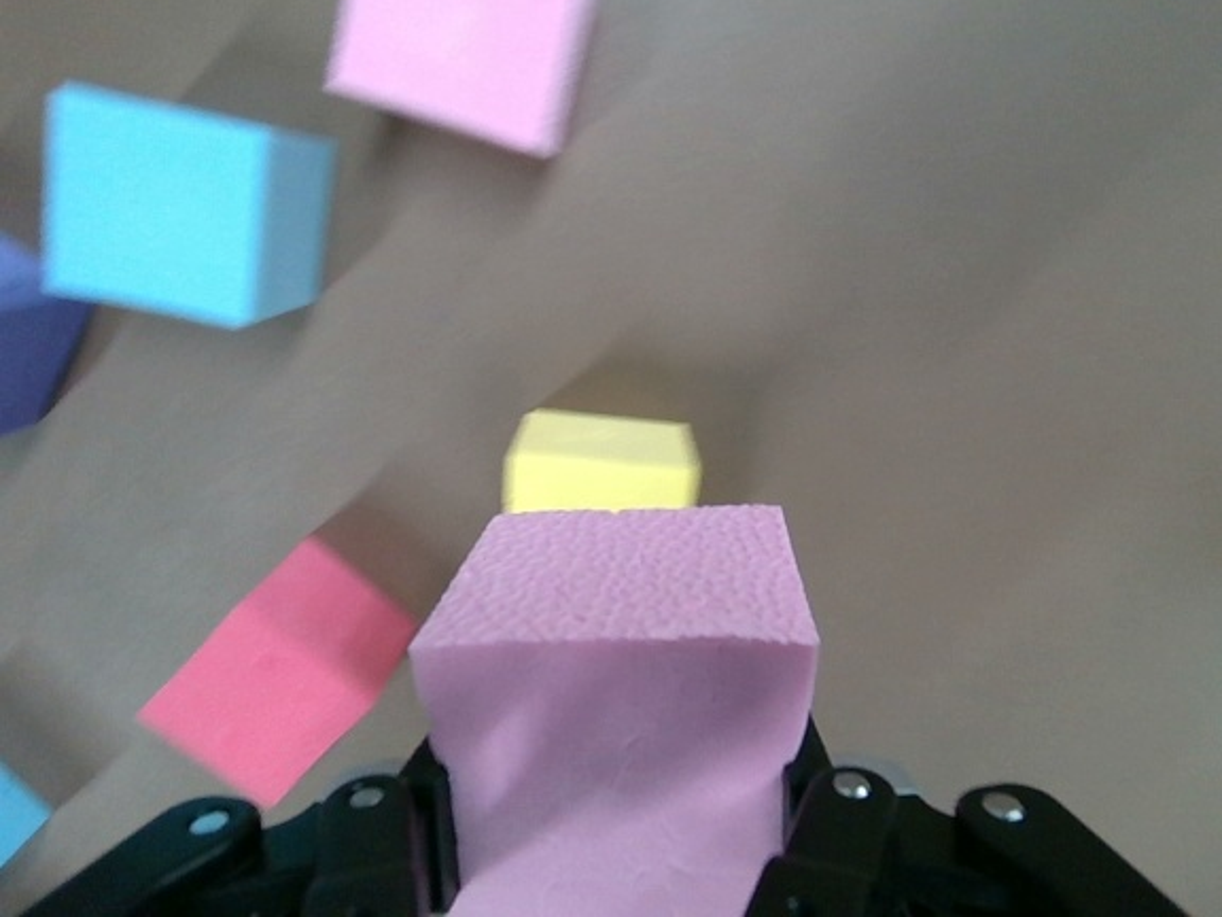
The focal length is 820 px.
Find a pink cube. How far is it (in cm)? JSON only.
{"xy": [300, 661], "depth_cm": 28.7}
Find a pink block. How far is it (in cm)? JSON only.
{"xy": [616, 663], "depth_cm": 11.9}
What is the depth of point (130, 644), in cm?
34.2
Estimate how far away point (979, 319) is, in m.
0.331
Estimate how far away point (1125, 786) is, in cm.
39.2
